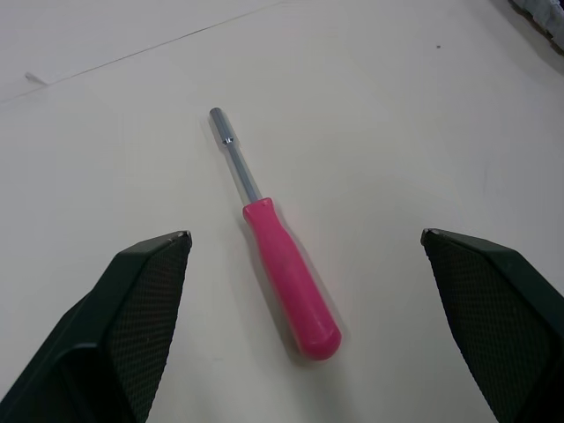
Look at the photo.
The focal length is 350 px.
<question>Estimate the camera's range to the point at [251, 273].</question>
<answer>18.9 cm</answer>
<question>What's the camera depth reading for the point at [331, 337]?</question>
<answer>14.8 cm</answer>
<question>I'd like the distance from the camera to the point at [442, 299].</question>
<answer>9.3 cm</answer>
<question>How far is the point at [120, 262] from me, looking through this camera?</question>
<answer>7.2 cm</answer>
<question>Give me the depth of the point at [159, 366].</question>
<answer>7.8 cm</answer>
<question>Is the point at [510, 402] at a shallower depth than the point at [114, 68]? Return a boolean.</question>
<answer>True</answer>
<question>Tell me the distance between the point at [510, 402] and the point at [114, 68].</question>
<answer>34.0 cm</answer>
